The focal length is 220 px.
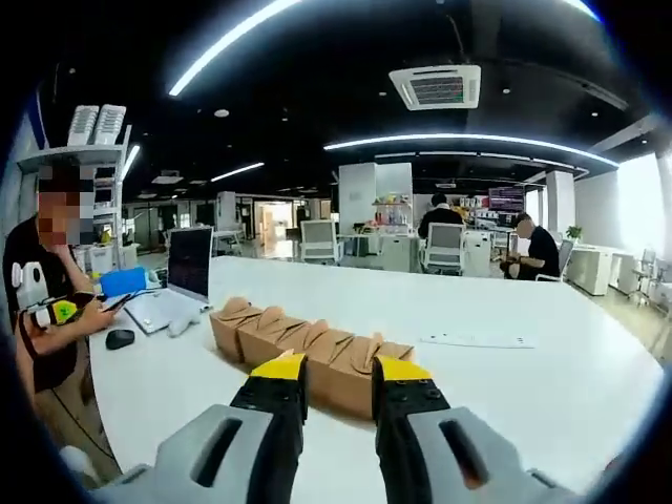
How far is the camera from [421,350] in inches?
16.36

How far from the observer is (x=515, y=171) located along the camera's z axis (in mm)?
4256

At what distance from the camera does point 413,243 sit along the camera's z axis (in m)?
3.063

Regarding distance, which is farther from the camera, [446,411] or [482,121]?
[482,121]

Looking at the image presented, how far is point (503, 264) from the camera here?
202.6 cm

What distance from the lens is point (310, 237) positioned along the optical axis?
9.476 ft

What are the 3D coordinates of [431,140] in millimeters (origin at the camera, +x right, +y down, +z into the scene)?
(1875, -2337, 3852)

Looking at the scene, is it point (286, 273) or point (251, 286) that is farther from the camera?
point (286, 273)

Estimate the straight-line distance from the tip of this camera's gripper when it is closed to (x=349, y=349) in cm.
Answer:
19.3

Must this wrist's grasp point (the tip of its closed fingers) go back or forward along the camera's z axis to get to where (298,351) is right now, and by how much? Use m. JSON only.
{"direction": "forward", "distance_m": 0.171}

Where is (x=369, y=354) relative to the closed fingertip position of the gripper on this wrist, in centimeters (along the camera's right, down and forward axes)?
(2.8, 8.0, 14.6)

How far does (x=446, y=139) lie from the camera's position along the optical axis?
366.2 cm

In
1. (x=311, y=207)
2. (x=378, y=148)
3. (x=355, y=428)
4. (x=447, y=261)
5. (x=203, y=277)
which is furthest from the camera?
(x=311, y=207)

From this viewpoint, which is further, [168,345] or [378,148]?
[378,148]

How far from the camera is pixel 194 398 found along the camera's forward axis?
0.810 feet

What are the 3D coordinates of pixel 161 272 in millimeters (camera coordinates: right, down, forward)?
(-1057, 112, 988)

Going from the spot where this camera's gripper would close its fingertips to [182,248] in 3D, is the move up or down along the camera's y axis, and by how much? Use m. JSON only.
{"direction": "up", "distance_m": 0.075}

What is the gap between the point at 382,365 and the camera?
9.9cm

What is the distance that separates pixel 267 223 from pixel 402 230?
3.153 meters

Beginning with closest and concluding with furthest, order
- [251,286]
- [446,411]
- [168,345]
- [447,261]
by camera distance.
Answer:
[446,411] < [168,345] < [251,286] < [447,261]

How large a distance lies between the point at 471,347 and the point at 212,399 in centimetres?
52.0

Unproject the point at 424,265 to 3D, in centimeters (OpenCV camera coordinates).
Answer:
(103.5, 14.3, 256.3)

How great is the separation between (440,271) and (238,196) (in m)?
4.756

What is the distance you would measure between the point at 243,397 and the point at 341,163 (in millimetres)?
5890

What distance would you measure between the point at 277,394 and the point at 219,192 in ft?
19.541

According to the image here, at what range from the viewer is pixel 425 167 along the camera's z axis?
16.765 feet

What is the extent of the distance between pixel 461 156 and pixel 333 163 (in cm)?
324.5
